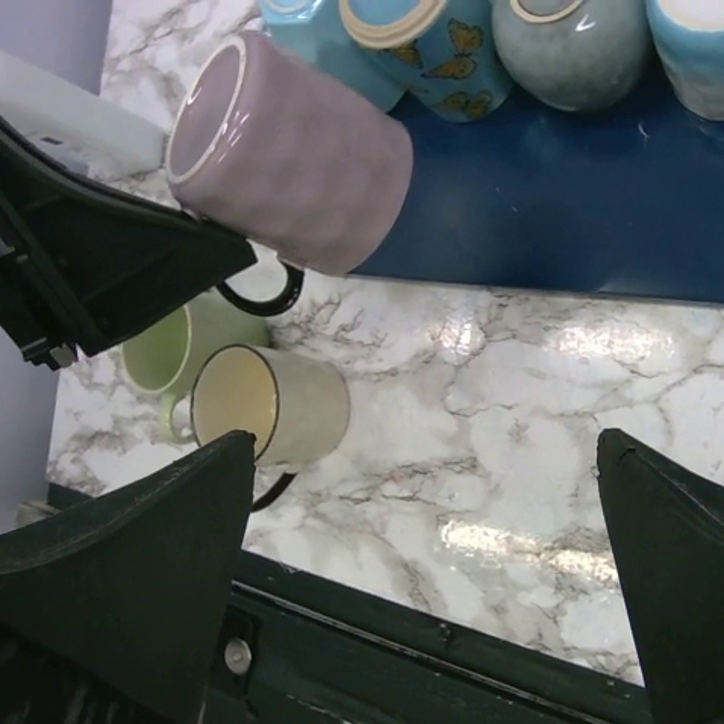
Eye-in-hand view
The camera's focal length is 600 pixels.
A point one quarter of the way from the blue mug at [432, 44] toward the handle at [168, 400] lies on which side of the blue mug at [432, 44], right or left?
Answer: Left.
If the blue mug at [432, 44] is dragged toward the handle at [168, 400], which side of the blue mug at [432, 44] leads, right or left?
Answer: Left.
